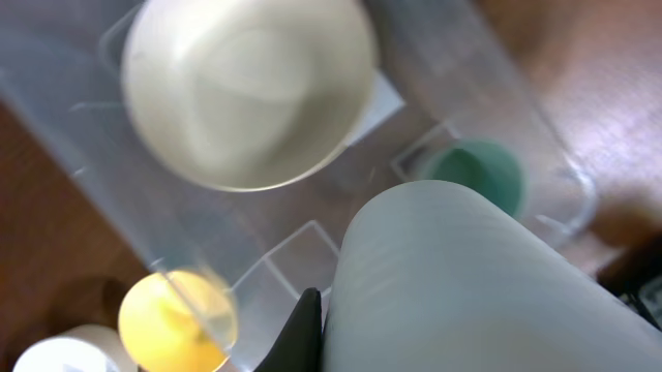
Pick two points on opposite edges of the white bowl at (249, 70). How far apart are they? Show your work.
True span ≈ 19.7 cm
Opposite edges: (125, 95), (369, 95)
Span in the image = 369 - 125 = 244 px
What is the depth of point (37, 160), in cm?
36.2
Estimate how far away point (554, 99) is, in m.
0.34
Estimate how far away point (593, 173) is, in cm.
35.4
